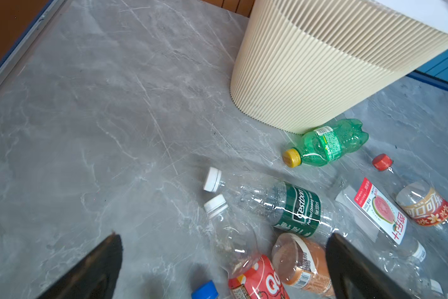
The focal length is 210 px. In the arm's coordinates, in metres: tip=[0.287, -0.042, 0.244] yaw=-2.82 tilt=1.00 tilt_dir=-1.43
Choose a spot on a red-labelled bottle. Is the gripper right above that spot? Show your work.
Red-labelled bottle: pixel (257, 290)
Where the gripper would land: (175, 252)
Offset right in the picture ~ 0.091 m
Offset up in the picture ~ -0.038 m
Picture right, in the arm's axes = (cos(yaw), sin(yaw)) = (cos(-2.82), sin(-2.82)) = (-0.949, -0.316)
Picture up, in the arm's axes = (-sin(yaw), cos(yaw)) = (0.316, -0.949)
Move = offset right * picture right + offset up * picture up = 0.091 * (-0.949, -0.316) + (-0.038) * (0.316, -0.949) = (-0.098, 0.007) m
New position = tip + move = (0.287, -0.042) + (-0.098, 0.007) = (0.189, -0.035) m
Length of the move = sqrt((-0.098)**2 + 0.007**2) = 0.098 m
Lined up (within 0.02 m)? 0.098 >= 0.02, so no
